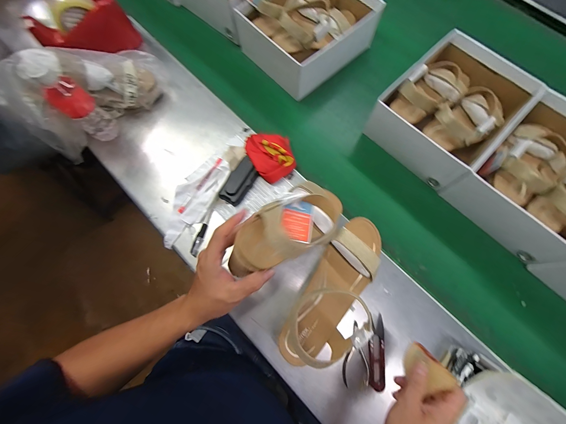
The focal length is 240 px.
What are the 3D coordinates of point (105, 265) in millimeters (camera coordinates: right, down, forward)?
(-1236, 371, 1683)

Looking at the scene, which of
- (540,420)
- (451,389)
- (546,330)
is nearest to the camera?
(451,389)

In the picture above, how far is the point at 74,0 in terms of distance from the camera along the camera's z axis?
0.532 metres

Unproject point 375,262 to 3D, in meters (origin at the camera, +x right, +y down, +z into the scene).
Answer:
(0.156, 0.085, 0.411)

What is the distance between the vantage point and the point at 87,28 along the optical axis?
0.569m

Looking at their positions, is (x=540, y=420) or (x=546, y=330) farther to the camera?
(x=546, y=330)

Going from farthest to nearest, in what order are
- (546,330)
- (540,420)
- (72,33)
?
(72,33) > (546,330) > (540,420)

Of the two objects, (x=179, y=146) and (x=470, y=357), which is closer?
(x=470, y=357)

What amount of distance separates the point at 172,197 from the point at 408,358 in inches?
19.70

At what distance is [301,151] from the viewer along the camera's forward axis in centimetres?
54.7

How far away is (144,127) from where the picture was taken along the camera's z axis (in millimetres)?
570

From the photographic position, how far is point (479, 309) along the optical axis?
18.23 inches

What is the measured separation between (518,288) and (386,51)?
2.026ft

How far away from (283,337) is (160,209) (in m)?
0.353

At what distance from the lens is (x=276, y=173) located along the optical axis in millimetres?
499

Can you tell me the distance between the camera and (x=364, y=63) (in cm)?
62.7

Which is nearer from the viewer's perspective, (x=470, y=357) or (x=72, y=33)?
(x=470, y=357)

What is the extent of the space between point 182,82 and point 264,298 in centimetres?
54.2

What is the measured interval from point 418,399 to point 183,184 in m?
0.515

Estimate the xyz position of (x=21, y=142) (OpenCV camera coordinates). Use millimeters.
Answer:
(-825, -220, 766)

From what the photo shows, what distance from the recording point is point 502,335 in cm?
44.4

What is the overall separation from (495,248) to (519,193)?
118 mm

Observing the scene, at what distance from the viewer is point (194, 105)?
57.8 cm
